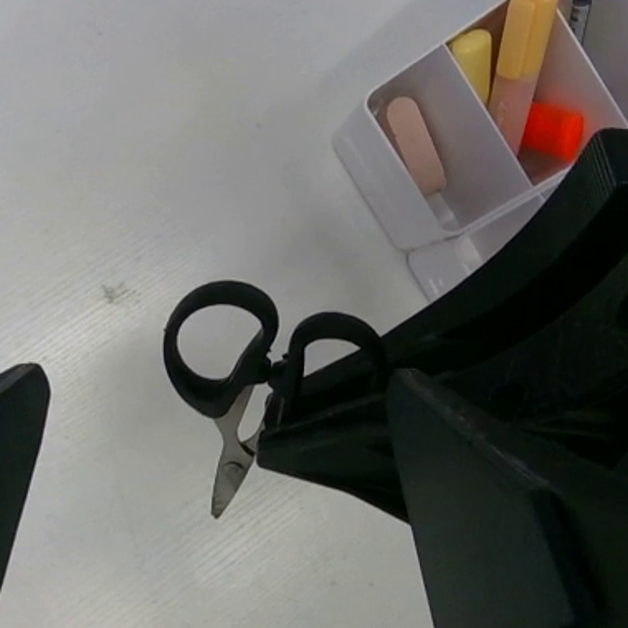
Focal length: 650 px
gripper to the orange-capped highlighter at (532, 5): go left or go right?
right
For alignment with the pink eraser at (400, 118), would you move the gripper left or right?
right
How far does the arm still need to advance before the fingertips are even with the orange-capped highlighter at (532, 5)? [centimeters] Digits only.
23.5
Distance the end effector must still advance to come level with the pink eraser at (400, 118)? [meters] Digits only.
0.252
